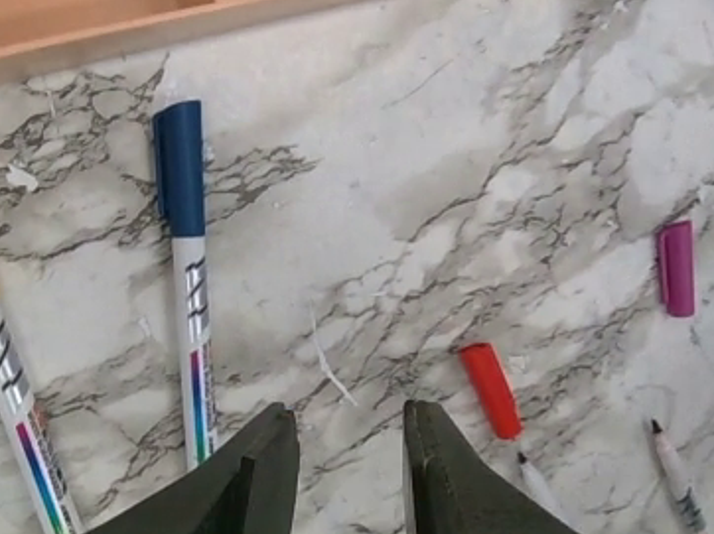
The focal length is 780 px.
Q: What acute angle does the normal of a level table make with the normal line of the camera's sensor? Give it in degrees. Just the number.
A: 24
